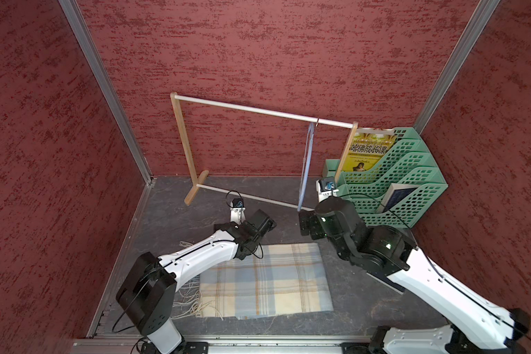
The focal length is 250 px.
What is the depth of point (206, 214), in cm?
109.8
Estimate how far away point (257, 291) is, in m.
0.865
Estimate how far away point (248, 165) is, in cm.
121.7
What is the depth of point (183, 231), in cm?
103.7
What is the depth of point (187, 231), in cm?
103.5
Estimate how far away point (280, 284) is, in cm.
87.8
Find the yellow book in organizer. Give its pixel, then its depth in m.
(360, 158), 1.113 m
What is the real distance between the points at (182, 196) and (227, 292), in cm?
50.4
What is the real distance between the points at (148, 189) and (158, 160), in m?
0.157
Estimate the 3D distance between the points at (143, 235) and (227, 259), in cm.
59.6
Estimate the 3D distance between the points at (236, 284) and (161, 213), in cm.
47.5
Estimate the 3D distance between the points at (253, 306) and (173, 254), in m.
0.437
